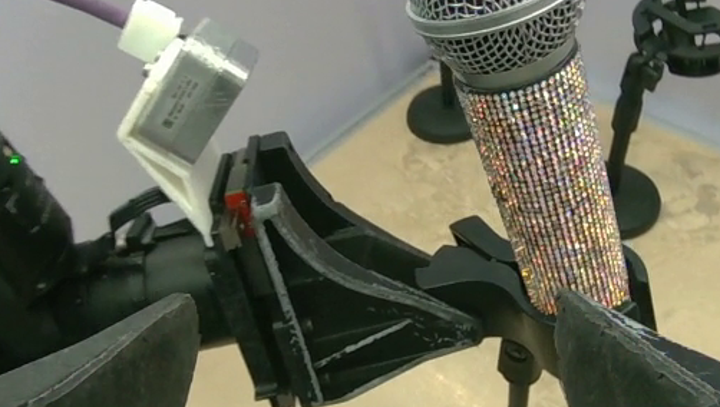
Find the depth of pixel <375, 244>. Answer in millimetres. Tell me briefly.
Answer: 294mm or so.
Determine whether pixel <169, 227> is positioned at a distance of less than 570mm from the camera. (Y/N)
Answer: Y
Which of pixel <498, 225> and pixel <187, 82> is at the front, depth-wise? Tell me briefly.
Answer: Pixel <187, 82> is closer.
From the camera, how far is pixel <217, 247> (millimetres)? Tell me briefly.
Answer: That's 231mm.
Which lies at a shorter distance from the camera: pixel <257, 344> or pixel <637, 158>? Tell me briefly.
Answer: Pixel <257, 344> sits closer.
